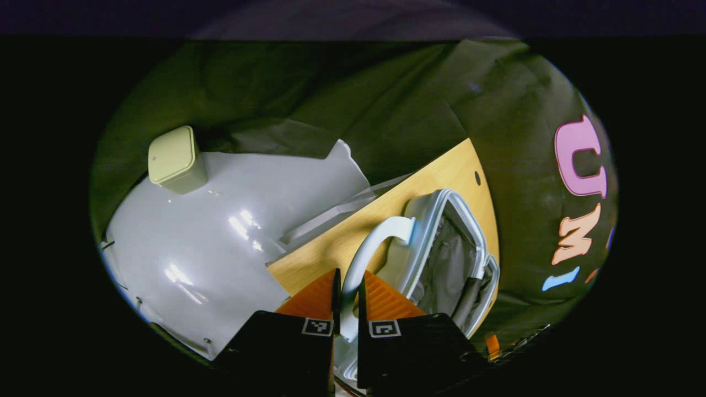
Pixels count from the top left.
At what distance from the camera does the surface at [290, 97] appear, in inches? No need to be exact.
The depth is 18 in.
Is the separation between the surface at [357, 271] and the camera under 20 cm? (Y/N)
Y
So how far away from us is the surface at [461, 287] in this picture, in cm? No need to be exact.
About 23 cm.
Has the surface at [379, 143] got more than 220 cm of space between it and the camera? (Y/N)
N
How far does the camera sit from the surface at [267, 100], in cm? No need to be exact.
The camera is 42 cm from the surface at [267, 100].
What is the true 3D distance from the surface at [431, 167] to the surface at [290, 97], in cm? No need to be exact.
Best guess: 50 cm.
